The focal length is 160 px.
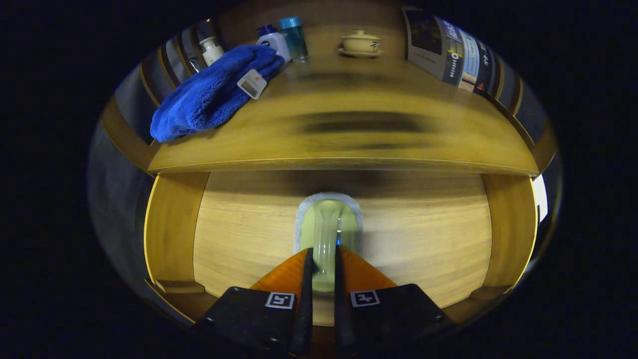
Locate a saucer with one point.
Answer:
(361, 55)

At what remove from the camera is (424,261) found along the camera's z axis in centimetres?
14.9

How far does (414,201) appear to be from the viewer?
184 mm

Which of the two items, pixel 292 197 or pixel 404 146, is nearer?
pixel 404 146

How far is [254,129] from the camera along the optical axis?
12.3cm

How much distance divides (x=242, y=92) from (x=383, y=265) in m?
0.272

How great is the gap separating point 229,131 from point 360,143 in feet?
0.396

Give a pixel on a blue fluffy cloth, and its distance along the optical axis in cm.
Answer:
(209, 94), 9.6 cm

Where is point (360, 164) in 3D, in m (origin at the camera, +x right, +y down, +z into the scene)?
(0.022, -0.015, 0.098)

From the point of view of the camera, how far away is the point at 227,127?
135mm

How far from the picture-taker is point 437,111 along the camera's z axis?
10.8cm

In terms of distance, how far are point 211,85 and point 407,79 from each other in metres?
0.224

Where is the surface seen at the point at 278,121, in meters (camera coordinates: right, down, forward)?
(-0.038, -0.062, 0.123)

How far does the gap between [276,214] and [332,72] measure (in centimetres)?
23.3

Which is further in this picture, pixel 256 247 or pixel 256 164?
pixel 256 247

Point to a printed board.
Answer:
(451,50)

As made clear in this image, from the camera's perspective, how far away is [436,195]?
18.2 cm

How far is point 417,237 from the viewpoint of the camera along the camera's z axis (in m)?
0.164

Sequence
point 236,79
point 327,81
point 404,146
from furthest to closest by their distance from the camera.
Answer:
point 327,81 → point 236,79 → point 404,146

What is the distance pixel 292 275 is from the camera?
0.283 feet
